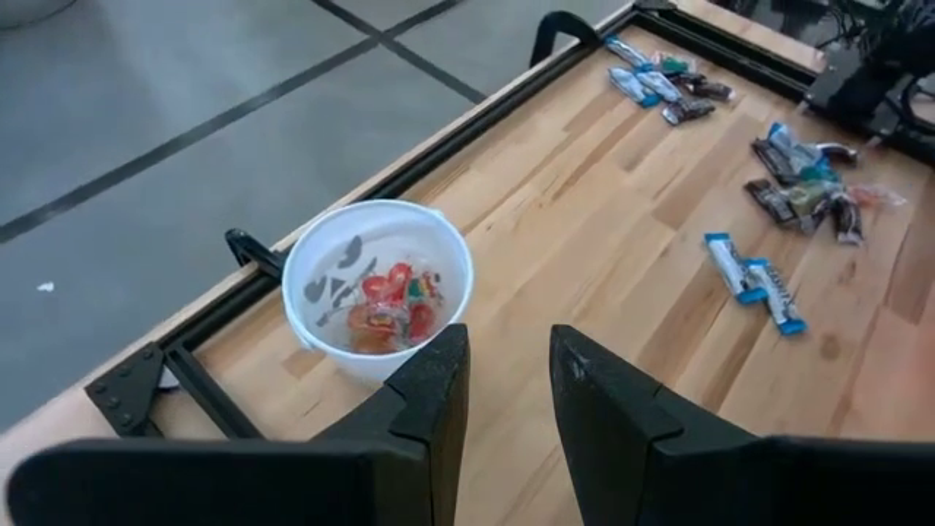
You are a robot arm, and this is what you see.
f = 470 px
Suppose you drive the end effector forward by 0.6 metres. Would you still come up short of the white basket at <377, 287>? nope
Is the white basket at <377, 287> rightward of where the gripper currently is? nope
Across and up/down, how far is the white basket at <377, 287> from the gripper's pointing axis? left by 0.097 metres, down by 0.113 metres
